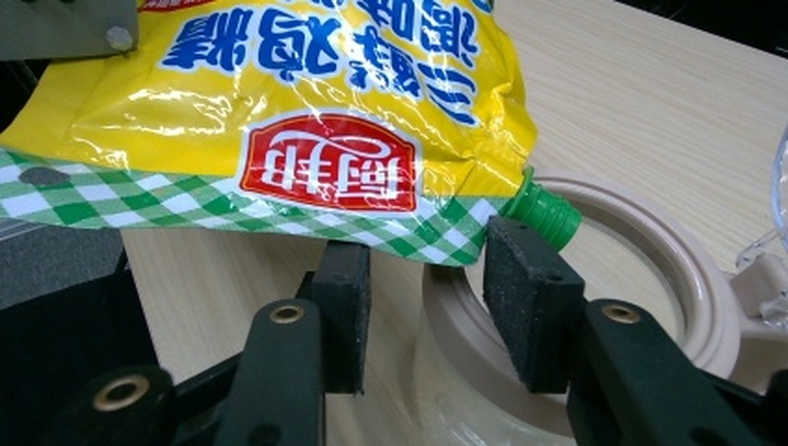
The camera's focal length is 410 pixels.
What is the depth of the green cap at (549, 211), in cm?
10.5
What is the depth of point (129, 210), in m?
0.088
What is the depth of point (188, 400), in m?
0.061
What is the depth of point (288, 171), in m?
0.097
